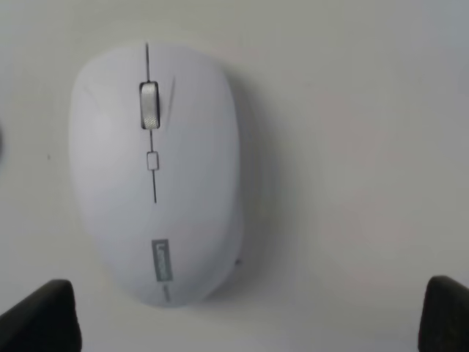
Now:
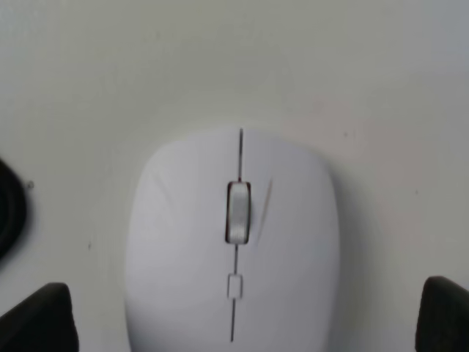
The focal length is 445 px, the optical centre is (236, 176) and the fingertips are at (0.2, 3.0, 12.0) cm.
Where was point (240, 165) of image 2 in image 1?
[148, 70]
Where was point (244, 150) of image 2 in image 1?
[150, 59]
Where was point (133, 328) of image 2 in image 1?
[82, 205]
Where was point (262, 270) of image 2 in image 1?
[172, 146]
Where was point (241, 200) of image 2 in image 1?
[150, 95]
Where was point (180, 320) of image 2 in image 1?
[114, 192]
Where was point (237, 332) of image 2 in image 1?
[159, 196]
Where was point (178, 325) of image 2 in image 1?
[113, 196]
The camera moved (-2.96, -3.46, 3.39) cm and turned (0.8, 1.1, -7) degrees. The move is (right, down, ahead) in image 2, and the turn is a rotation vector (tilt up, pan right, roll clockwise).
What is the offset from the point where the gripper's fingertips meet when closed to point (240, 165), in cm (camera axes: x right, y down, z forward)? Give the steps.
In image 1: (148, 70)
Lens distortion: small
With the camera's turn undone = (148, 70) rotated by (-0.8, -1.1, 7) degrees = (153, 66)
Disparity in y = 66 - 165 = -99 px
Pixels from centre = 66 - 176 = -110 px
Depth = (focal length * move down - pixels from centre * move ahead) / disparity = (445 * (-3.46) - (-110) * 3.39) / (-99) = (-1539.7 - (-372.9)) / (-99) = -1166.8 / (-99) = 11.8 cm
Right of the camera = (x - centre x) * depth / focal length = (240 - 236) * 11.8 / 445 = 0.1 cm
Down from the camera = (y - centre y) * depth / focal length = (165 - 176) * 11.8 / 445 = -0.3 cm
From the fingertips = (right, down, depth) - fingertips = (0.1, -0.3, 11.8) - (0.2, 3.0, 12.0) = (-0.1, -3.3, -0.2) cm
Between the fingers? no
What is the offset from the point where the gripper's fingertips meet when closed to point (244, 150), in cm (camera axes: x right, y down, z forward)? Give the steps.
In image 1: (150, 59)
Lens distortion: small
With the camera's turn undone = (150, 59) rotated by (-0.8, -1.1, 7) degrees = (156, 55)
Disparity in y = 55 - 150 = -95 px
Pixels from centre = 55 - 176 = -121 px
Depth = (focal length * move down - pixels from centre * move ahead) / disparity = (445 * (-3.46) - (-121) * 3.39) / (-95) = (-1539.7 - (-410.19)) / (-95) = -1129.51 / (-95) = 11.9 cm
Right of the camera = (x - centre x) * depth / focal length = (244 - 236) * 11.9 / 445 = 0.2 cm
Down from the camera = (y - centre y) * depth / focal length = (150 - 176) * 11.9 / 445 = -0.7 cm
From the fingertips = (right, down, depth) - fingertips = (0.2, -0.7, 11.9) - (0.2, 3.0, 12.0) = (0.0, -3.7, -0.1) cm
Between the fingers? no
